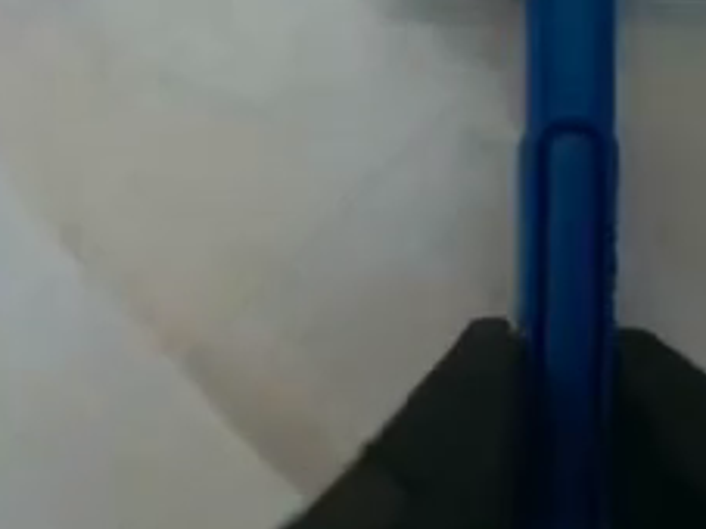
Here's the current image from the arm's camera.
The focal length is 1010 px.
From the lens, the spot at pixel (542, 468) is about 9.7 cm away.
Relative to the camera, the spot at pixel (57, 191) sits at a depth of 11.4 cm.
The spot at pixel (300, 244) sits 11.1 cm from the camera.
